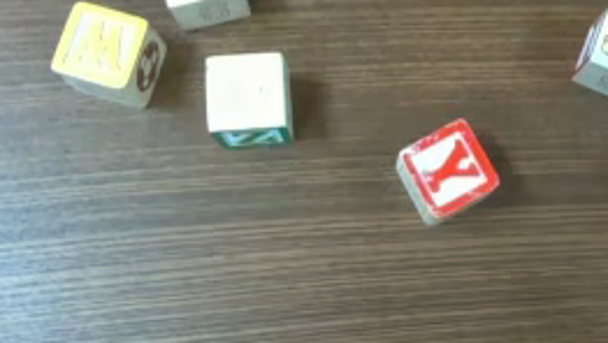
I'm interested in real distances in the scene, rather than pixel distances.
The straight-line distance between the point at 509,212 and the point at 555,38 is 0.083 m.
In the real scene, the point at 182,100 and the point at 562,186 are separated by 0.166 m, point to point.
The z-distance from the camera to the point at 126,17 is 0.308 m.
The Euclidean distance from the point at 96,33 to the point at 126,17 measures 0.013 m.
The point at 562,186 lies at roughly 0.311 m from the camera.
